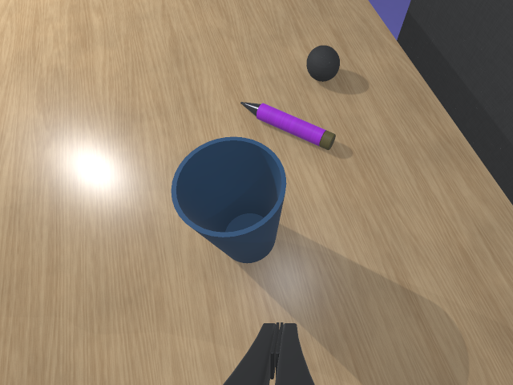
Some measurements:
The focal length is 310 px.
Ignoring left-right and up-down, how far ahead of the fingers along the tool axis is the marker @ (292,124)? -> 6.7 in
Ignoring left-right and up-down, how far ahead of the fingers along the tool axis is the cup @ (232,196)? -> 4.2 in
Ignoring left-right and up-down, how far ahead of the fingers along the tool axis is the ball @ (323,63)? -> 7.4 in
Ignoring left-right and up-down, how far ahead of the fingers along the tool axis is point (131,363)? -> 3.4 in
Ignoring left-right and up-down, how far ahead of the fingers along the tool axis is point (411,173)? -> 6.6 in
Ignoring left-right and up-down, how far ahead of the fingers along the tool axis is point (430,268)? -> 4.9 in
